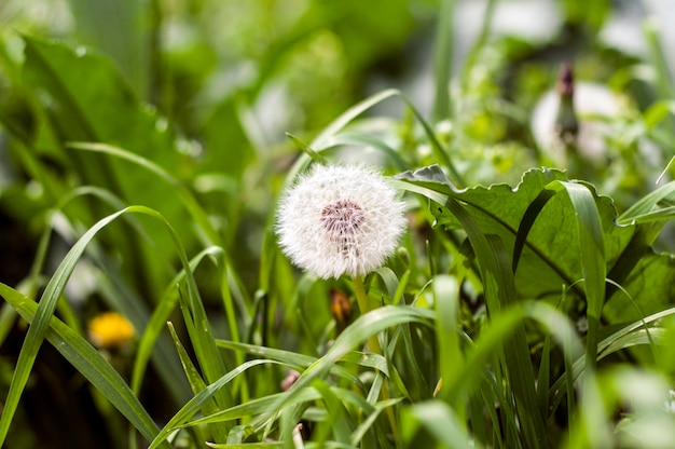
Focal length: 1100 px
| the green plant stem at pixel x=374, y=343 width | 0.4 centimetres. |
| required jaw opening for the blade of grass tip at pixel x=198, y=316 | 0.6 centimetres. |
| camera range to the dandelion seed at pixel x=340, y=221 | 34.8 centimetres. |
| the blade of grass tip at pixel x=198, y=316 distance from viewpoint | 37.0 centimetres. |
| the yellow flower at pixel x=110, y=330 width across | 2.3 centimetres. |
